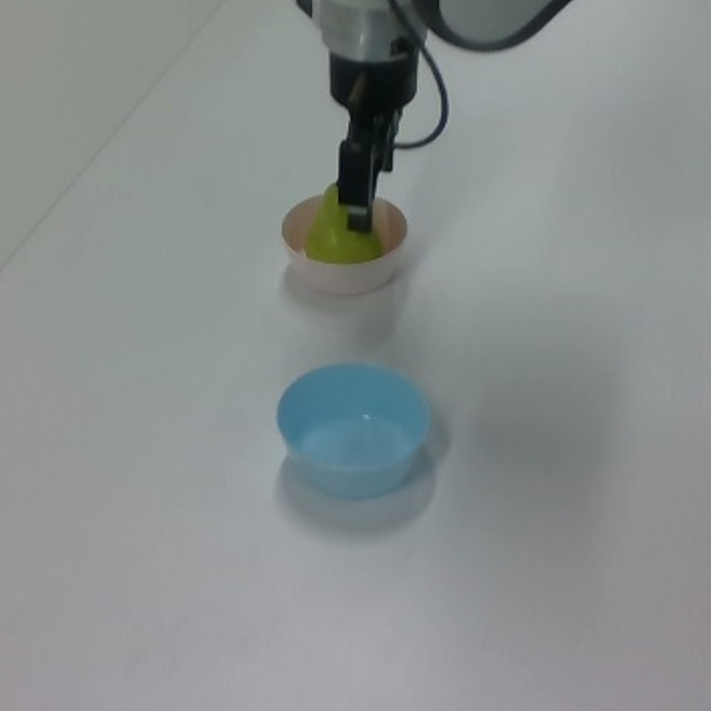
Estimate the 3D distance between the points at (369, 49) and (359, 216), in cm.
15.9
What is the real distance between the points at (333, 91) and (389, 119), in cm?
7.1
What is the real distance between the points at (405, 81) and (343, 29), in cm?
7.5
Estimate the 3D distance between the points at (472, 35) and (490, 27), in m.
0.015
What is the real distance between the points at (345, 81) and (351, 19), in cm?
6.5
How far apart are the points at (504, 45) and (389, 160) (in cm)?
28.1
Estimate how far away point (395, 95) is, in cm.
100.7
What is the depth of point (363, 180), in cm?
101.5
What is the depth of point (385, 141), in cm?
104.1
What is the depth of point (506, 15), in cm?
83.6
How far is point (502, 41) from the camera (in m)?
0.857
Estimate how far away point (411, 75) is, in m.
1.008
